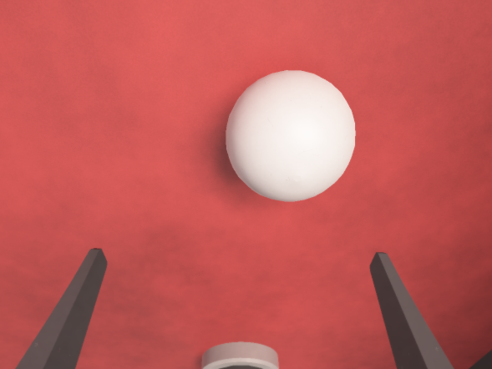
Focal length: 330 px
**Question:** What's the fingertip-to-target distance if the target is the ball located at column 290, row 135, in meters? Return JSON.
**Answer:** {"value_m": 0.048}

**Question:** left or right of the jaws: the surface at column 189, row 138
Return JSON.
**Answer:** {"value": "left"}

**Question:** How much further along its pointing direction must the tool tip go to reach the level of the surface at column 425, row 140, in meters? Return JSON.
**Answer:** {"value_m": 0.091}

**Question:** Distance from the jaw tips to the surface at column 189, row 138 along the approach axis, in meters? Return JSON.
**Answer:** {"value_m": 0.089}

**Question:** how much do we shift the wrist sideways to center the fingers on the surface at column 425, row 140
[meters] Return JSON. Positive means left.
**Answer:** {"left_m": -0.104}

